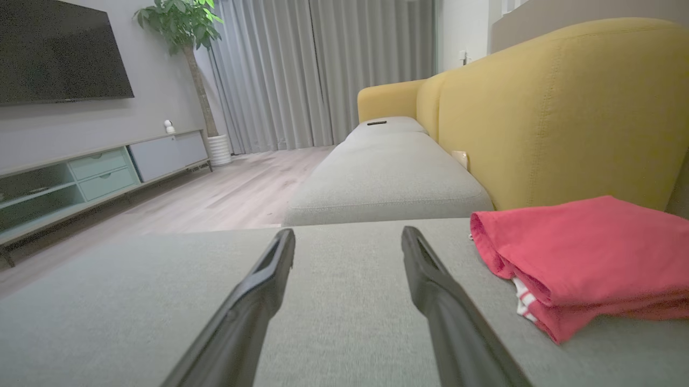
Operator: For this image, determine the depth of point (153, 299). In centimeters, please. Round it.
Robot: Around 33 cm
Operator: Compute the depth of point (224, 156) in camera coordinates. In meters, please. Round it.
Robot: Around 3.40 m
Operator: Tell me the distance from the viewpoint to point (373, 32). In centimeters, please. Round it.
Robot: Around 325 cm
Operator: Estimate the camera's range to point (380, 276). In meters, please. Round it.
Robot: Around 0.31 m
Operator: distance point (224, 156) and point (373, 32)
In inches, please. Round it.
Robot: Around 96 in
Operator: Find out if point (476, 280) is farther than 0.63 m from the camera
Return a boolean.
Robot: False
